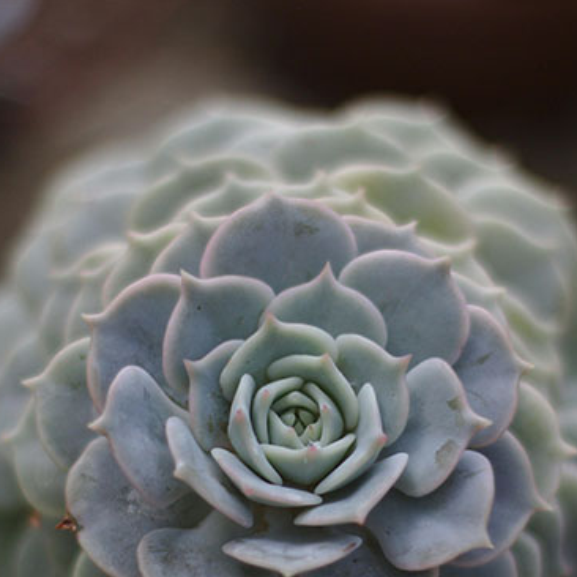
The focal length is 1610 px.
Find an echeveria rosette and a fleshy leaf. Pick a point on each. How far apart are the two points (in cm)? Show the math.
Echeveria rosette: at (295, 443), depth ≈ 27.0 cm
Fleshy leaf: at (279, 243), depth ≈ 28.4 cm
Gap across the image ≈ 3.5 cm
Depth gap = 28.4 − 27.0 = 1.4 cm
Straight-line distance = √(gap across the image² + depth gap²) = √(3.5² + 1.4²) = 3.8 cm
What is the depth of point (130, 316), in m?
0.278
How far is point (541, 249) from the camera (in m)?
0.320
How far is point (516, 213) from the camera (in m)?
0.331
